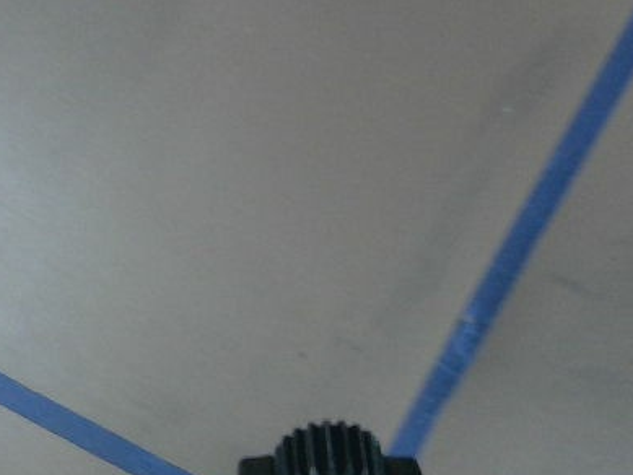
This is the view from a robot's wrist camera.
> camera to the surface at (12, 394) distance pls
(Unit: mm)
Around 248 millimeters.
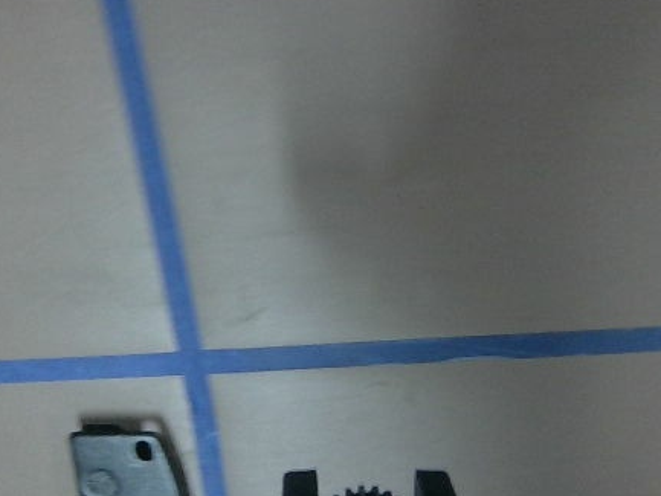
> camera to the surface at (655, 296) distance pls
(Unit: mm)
Around 256 millimeters.
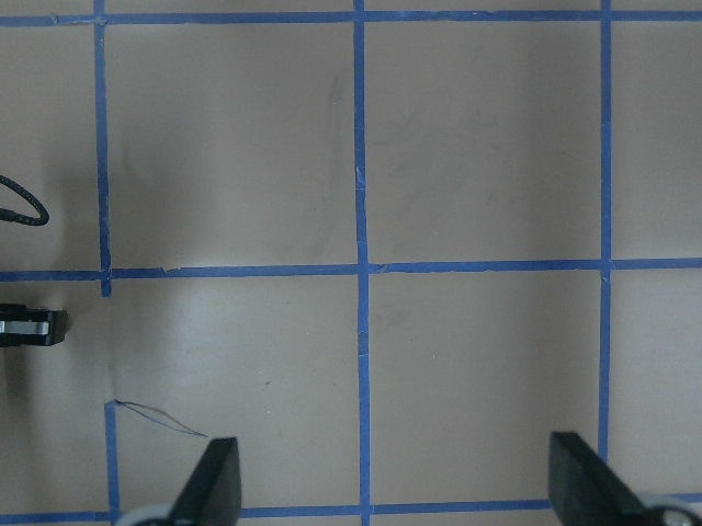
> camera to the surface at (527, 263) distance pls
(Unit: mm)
Around 499 millimeters.
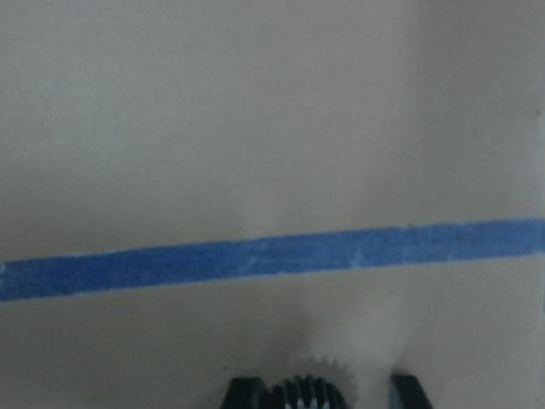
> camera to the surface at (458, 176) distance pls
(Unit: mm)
Around 139 millimeters.
